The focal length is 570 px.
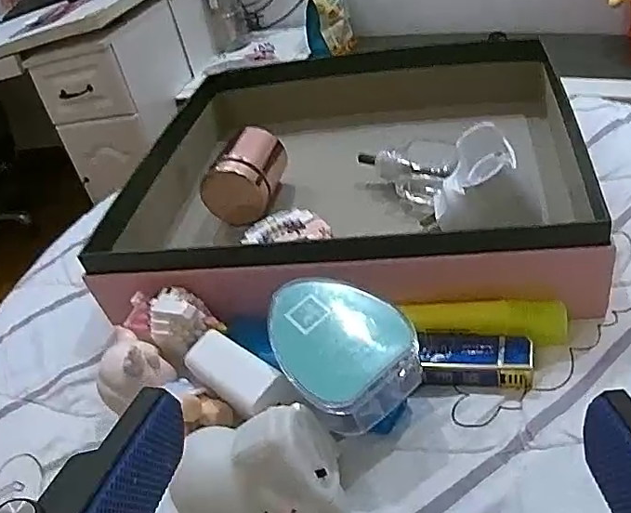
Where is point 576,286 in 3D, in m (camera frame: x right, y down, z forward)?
(0.121, 0.015, 0.247)

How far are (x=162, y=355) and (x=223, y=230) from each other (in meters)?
0.123

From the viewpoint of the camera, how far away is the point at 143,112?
1.265 meters

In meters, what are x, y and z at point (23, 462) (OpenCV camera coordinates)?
(-0.159, 0.110, 0.267)

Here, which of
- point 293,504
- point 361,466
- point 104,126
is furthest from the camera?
point 104,126

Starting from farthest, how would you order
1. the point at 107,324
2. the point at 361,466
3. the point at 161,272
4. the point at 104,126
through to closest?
the point at 104,126 → the point at 107,324 → the point at 161,272 → the point at 361,466

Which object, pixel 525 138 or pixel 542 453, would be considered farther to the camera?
pixel 525 138

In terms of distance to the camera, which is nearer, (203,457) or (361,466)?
(203,457)

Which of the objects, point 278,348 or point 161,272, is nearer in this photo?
point 278,348

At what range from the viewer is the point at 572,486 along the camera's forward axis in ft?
0.648

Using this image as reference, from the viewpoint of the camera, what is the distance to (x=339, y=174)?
0.400m

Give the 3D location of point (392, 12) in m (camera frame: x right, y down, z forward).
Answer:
(0.192, -0.641, 1.405)

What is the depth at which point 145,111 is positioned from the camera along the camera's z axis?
126.4cm

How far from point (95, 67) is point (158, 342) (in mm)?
1091

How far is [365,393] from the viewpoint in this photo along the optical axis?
0.214m

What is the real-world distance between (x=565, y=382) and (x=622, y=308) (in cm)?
5.5

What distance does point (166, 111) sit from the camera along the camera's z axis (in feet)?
4.397

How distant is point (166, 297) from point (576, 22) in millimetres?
1338

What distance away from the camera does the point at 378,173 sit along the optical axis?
36.2cm

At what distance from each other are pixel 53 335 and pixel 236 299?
139mm

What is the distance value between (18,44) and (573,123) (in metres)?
1.337

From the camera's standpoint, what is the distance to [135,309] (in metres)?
0.302

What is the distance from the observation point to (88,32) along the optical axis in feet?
3.801
